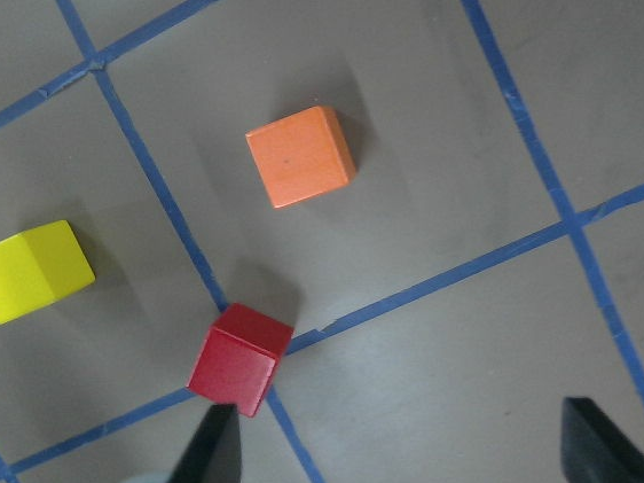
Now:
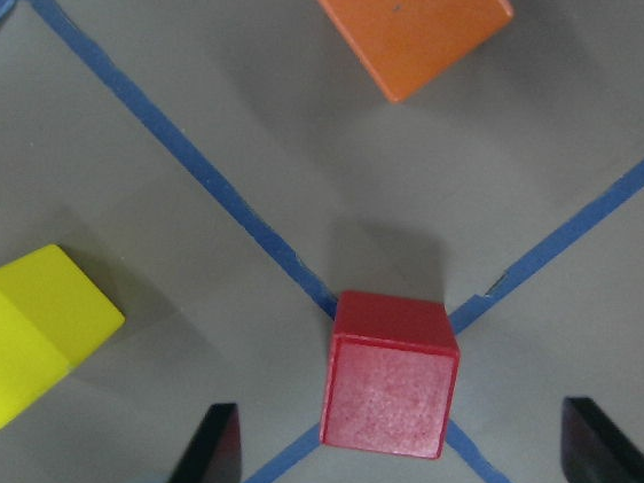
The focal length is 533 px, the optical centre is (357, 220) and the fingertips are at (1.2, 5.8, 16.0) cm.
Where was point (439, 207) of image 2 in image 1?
[305, 268]
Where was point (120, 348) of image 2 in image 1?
[87, 296]
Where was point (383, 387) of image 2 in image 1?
[231, 366]
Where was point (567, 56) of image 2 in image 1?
[401, 203]
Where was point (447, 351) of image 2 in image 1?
[272, 355]
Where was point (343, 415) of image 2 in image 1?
[204, 376]
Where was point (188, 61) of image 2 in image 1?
[178, 140]
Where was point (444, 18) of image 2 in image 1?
[309, 173]
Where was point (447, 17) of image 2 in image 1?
[311, 173]
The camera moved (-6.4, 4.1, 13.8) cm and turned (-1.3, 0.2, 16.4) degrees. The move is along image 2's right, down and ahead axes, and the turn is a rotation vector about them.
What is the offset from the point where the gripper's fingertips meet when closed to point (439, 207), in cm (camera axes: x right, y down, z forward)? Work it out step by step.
Same point in image 1: (305, 268)
Lens distortion: small
Without the rotation = (305, 268) rotated by (1.3, -0.2, -16.4) degrees = (317, 269)
Shift in x = 317 - 439 = -122 px
Pixels from centre = 317 - 357 = -40 px
Depth = (focal length * move right - pixels from centre * move ahead) / shift = (533 * (-6.4) - (-40) * 13.8) / (-122) = (-3411.2 - (-552)) / (-122) = -2859.2 / (-122) = 23.4 cm
Right of the camera = (x - centre x) * depth / focal length = (439 - 357) * 23.4 / 533 = 3.6 cm
Down from the camera = (y - centre y) * depth / focal length = (207 - 220) * 23.4 / 533 = -0.6 cm
From the fingertips = (right, down, depth) - fingertips = (3.6, -0.6, 23.4) - (1.2, 5.8, 16.0) = (2.4, -6.4, 7.4) cm
Between the fingers? no
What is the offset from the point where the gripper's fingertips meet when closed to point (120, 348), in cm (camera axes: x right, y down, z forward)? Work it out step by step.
Same point in image 1: (87, 296)
Lens distortion: small
Without the rotation = (87, 296) rotated by (1.3, -0.2, -16.4) degrees = (117, 357)
Shift in y = 357 - 348 = 9 px, too small to triangulate
Depth by eye ~ 26.0 cm
Right of the camera = (x - centre x) * depth / focal length = (120 - 357) * 26.0 / 533 = -11.6 cm
Down from the camera = (y - centre y) * depth / focal length = (348 - 220) * 26.0 / 533 = 6.2 cm
From the fingertips = (right, down, depth) - fingertips = (-11.6, 6.2, 26.0) - (1.2, 5.8, 16.0) = (-12.8, 0.4, 10.0) cm
Between the fingers? no
